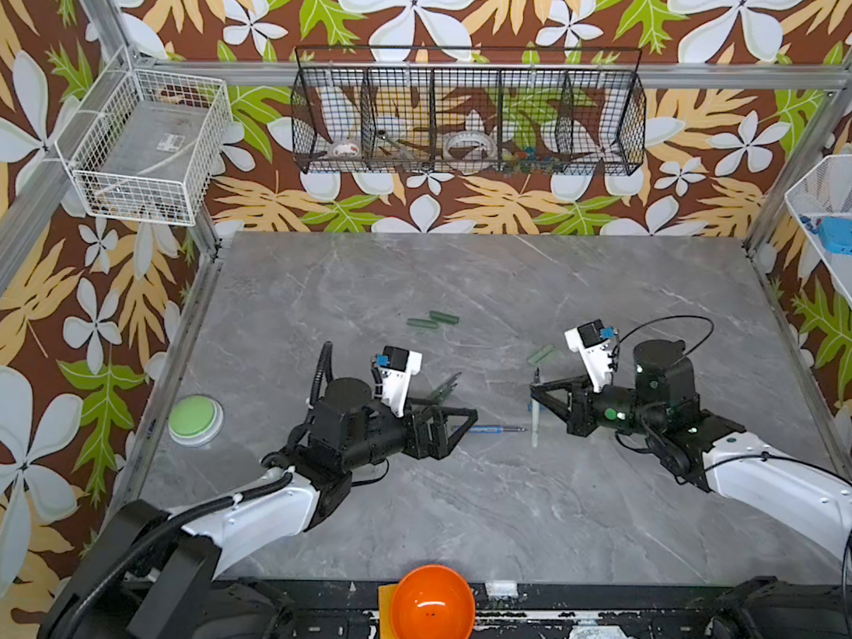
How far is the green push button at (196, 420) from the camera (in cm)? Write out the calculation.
Edges: (168, 420), (225, 420)
Actual size ~ 9.5 cm
Size in the image = 225 - 168 = 57 px
Focal length ~ 570 px
Distance = focal length * actual size / size in the image = 570 * 9.5 / 57 = 95.0 cm
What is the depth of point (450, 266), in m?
1.195
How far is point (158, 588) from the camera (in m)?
0.432
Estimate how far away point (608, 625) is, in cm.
78.0
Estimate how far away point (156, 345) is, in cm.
107.3
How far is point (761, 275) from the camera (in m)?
1.240
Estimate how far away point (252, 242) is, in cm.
124.6
